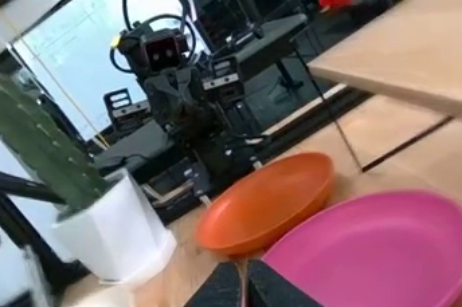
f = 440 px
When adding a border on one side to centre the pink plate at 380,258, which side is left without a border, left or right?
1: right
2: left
2: left

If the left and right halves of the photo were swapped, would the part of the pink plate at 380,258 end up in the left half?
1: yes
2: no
1: yes

